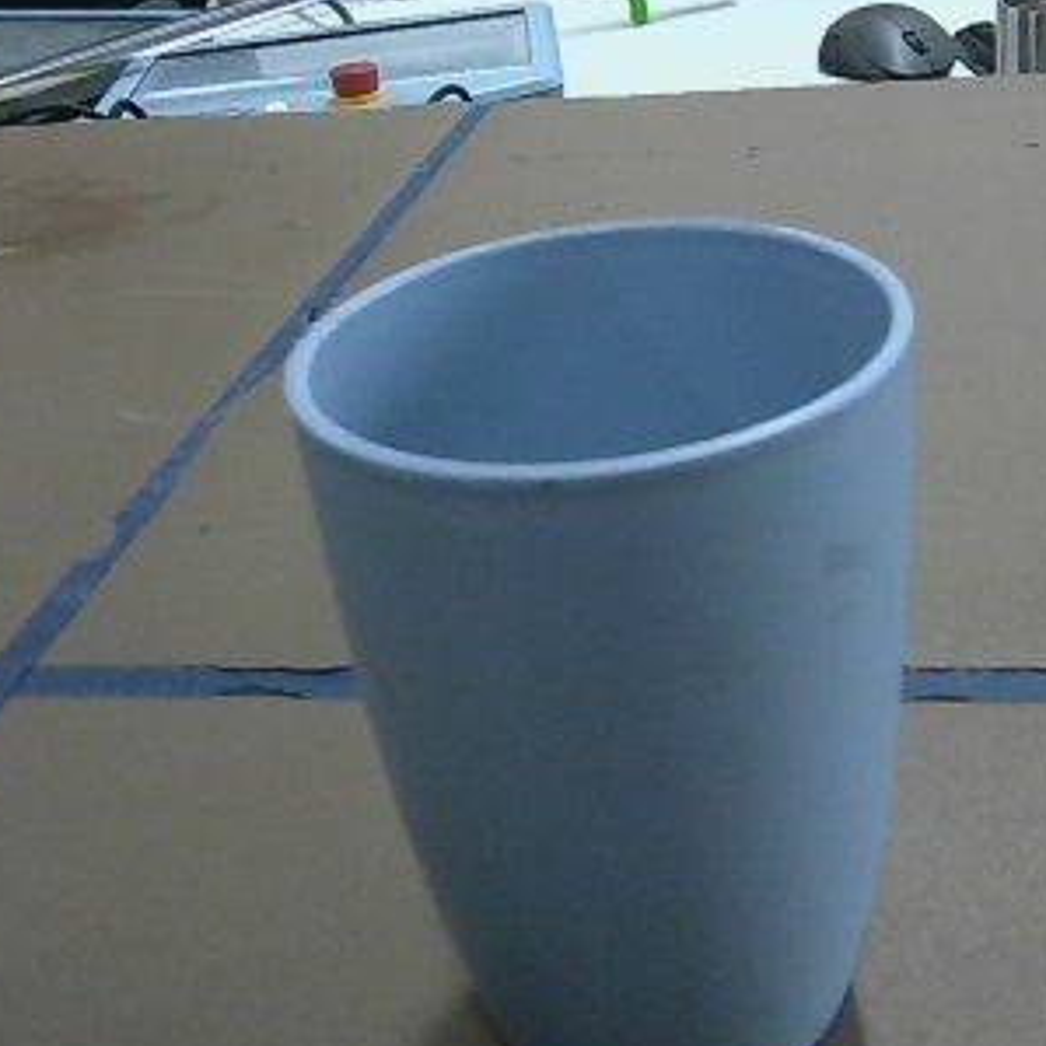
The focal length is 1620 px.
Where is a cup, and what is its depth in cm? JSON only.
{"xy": [711, 585], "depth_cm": 17.4}
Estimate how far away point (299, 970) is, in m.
0.25
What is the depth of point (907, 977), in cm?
24.1
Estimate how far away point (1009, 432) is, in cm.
39.1
